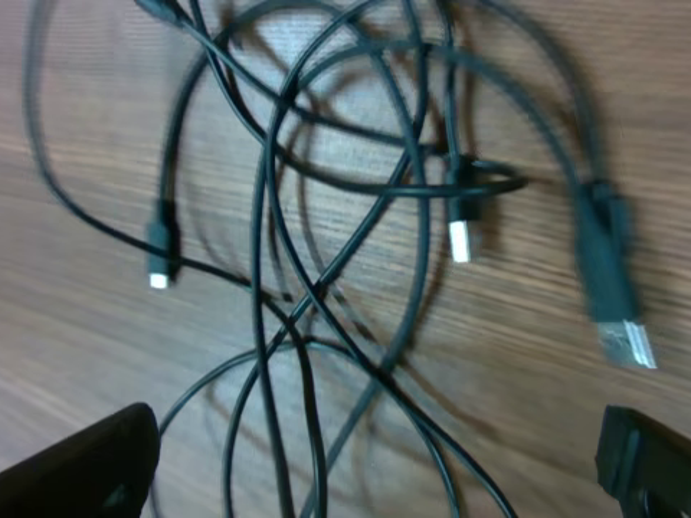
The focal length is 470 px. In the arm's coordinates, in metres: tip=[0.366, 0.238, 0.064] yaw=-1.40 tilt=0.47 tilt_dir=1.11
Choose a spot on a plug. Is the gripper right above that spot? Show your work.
Plug: pixel (602, 210)
Going straight down, the gripper lands at: (468, 326)
Gap right in the picture ≈ 0.040 m
Gap up in the picture ≈ 0.042 m
Picture right, in the arm's axes = (cos(yaw), sin(yaw)) = (cos(-1.40), sin(-1.40)) = (0.170, -0.985)
Picture up, in the arm's axes = (-sin(yaw), cos(yaw)) = (0.985, 0.170)
Move = gap right × picture right + gap up × picture up = 0.040 × (0.170, -0.985) + 0.042 × (0.985, 0.170) = (0.048, -0.032) m
Target = tip + move = (0.366, 0.238) + (0.048, -0.032) = (0.414, 0.206) m
Distance to move = √(0.048² + (-0.032)²) = 0.058 m
Lined up (within 0.02 m)? 0.058 ≥ 0.02, so no
